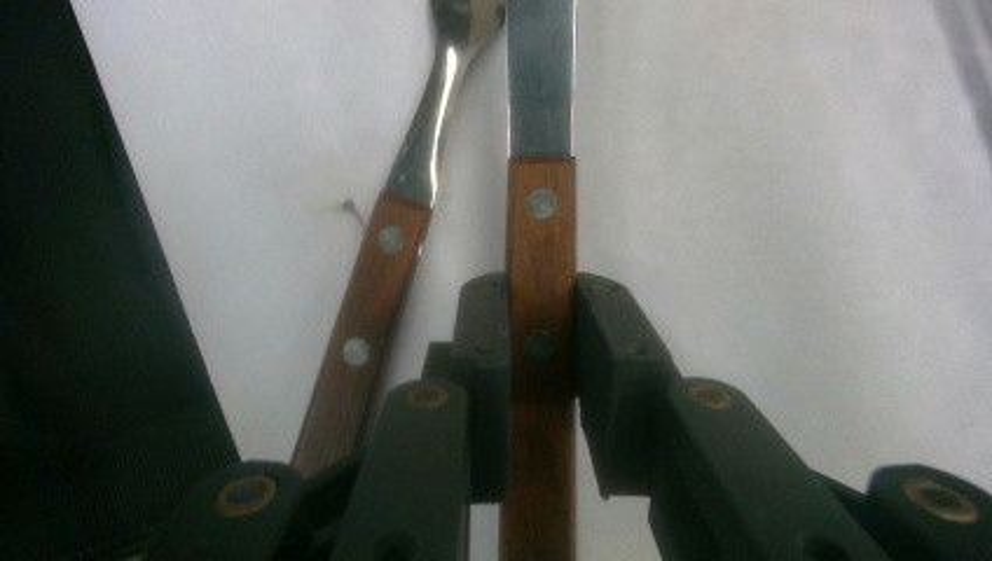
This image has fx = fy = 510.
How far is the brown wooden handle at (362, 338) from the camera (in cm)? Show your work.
True span ≈ 1.3 cm
Endpoints: (333, 329), (386, 346)
Span in pixels = √((386 − 333)² + (346 − 329)²) = 56 px
Distance from the camera = focal length × true span / span in pixels = 510 × 1.3 / 56 = 11.8 cm
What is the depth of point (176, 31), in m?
0.125
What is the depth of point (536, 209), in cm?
8.4
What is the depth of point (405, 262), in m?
0.121
